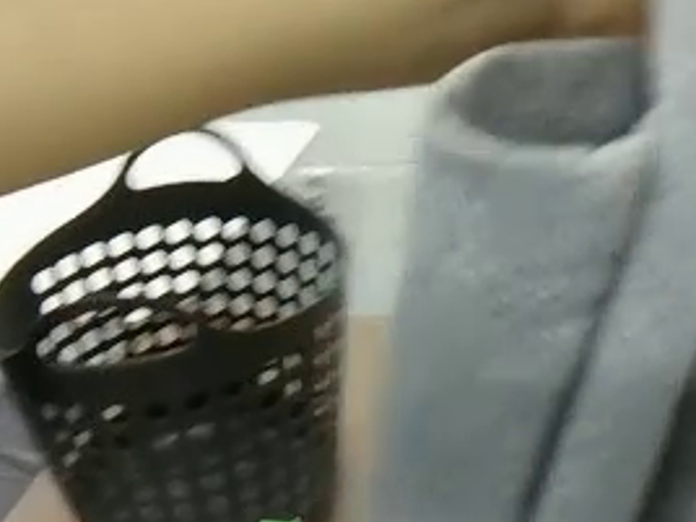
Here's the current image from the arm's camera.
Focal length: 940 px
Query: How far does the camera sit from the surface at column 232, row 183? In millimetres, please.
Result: Estimated at 691 millimetres.
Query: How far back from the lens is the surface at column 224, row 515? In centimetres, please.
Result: Looks like 56.8 centimetres.
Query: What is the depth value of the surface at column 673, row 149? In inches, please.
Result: That's 3.6 inches.
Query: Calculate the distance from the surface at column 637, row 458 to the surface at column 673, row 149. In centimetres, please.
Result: About 3.4 centimetres apart.
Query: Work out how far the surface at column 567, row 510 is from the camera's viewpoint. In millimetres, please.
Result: The camera is 101 millimetres from the surface at column 567, row 510.
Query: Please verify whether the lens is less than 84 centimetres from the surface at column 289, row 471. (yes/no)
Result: yes
